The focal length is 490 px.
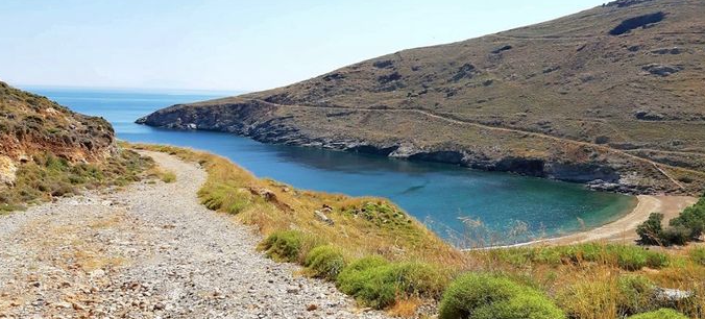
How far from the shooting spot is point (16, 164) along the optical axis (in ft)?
78.7

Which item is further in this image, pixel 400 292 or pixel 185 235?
pixel 185 235

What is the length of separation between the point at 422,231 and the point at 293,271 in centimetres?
1909

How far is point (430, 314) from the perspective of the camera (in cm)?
753

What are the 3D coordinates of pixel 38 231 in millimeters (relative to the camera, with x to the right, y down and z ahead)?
(-10322, 2382, 16042)

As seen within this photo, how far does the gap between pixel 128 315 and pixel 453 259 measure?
6014mm

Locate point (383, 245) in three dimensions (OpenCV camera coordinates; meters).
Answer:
(0.91, 2.54, 14.43)

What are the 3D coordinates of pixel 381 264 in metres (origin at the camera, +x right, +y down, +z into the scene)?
(0.58, 2.12, 9.92)

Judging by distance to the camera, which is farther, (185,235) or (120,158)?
(120,158)

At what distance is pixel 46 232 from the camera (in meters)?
15.9

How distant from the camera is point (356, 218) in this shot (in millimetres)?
29546

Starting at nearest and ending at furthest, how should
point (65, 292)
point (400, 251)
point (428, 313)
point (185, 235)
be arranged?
point (428, 313), point (65, 292), point (400, 251), point (185, 235)

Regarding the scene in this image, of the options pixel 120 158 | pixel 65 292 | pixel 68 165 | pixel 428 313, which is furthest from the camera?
pixel 120 158

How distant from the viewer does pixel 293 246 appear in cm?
1250

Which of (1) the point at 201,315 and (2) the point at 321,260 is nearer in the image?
(1) the point at 201,315

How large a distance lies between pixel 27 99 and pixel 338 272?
1244 inches

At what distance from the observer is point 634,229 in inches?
2313

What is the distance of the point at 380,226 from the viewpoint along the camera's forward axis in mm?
29188

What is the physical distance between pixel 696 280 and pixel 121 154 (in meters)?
38.4

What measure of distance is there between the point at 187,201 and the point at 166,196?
232cm

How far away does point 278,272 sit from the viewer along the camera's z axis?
36.5 ft

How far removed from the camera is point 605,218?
6845cm

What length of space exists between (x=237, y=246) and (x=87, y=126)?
87.0 ft
